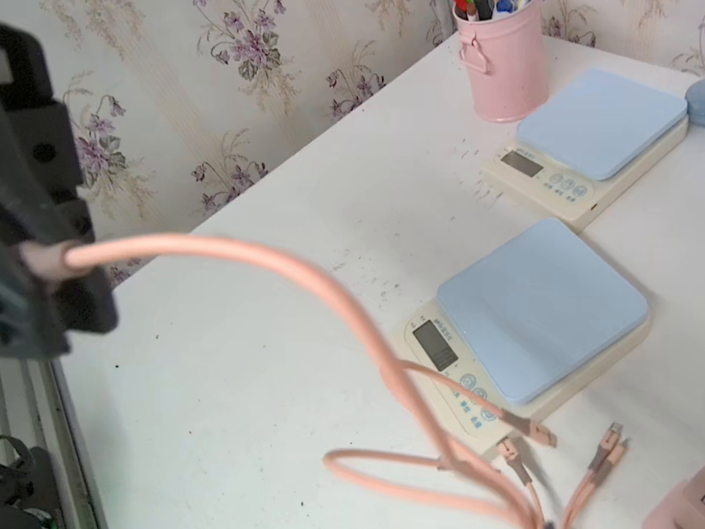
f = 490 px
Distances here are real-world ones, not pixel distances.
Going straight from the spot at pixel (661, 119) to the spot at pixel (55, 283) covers 49.1 centimeters.
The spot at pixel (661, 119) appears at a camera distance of 42.8 centimeters.
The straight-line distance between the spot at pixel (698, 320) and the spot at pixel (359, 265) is 31.1 centimeters.
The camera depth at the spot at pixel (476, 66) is 53.6 centimeters.
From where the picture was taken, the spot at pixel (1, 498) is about 47.0 centimeters away.
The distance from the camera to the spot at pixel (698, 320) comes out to 33.3 centimeters.
